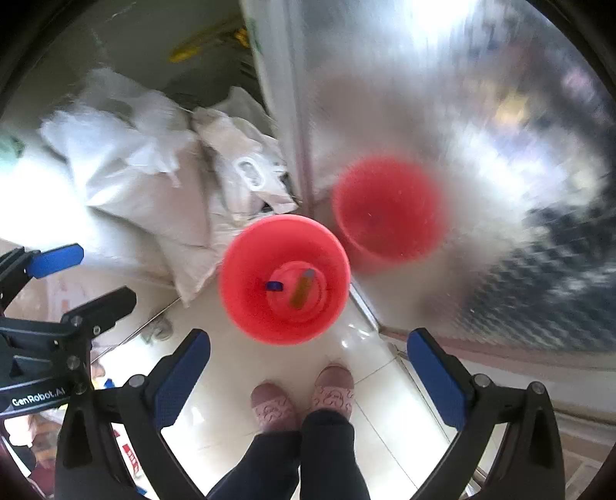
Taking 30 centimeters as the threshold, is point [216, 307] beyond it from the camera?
yes
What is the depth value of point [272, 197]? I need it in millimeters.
around 443 millimeters
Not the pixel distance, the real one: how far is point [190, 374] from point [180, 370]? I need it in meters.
around 0.009 meters
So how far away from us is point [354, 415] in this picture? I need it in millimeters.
around 547 millimeters
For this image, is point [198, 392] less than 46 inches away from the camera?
yes
